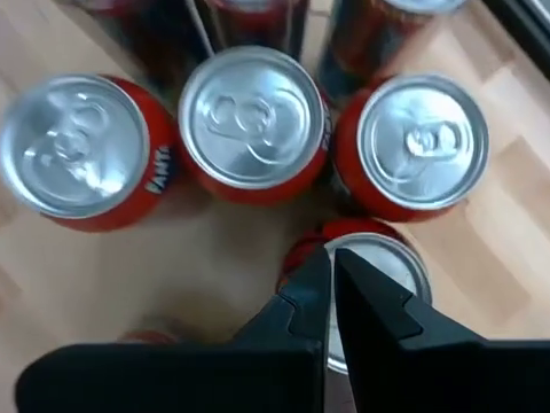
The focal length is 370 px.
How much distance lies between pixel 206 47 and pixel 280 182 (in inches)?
3.78

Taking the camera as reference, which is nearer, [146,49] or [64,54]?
[146,49]

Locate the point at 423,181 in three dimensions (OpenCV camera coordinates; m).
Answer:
(0.059, -0.010, 0.143)

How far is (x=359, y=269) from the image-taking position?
87 millimetres

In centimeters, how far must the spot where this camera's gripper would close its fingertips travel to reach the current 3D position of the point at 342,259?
1.6

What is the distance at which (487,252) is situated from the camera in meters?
0.306

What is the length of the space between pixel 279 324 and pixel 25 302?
318 millimetres

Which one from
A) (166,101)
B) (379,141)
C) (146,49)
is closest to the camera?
(379,141)

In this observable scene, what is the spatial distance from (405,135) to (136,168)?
10.4cm

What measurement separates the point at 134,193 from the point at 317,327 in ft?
0.349

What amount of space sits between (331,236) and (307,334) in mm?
86

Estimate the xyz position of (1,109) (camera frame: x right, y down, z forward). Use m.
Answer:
(-0.218, -0.078, 0.313)

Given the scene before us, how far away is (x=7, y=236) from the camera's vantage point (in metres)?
0.309

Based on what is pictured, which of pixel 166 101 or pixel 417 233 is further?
pixel 417 233

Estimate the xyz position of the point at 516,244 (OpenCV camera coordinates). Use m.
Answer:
(0.209, 0.033, 0.306)

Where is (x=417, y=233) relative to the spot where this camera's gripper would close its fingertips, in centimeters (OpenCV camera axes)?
(10.2, 0.5, 19.8)

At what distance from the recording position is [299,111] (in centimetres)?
14.4

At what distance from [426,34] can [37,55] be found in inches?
12.07

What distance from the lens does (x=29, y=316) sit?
1.007 ft

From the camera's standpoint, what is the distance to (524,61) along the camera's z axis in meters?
0.310

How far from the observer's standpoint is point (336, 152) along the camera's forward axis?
6.17 inches

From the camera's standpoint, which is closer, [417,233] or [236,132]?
[236,132]

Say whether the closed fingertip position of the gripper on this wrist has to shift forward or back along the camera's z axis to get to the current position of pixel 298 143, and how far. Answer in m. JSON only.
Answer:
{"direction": "forward", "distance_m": 0.036}

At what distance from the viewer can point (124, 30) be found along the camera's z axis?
0.507 ft

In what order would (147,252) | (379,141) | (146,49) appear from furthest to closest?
(147,252)
(146,49)
(379,141)

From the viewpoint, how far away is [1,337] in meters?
0.307

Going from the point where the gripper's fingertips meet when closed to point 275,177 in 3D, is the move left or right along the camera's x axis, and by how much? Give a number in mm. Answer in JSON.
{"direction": "left", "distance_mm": 18}
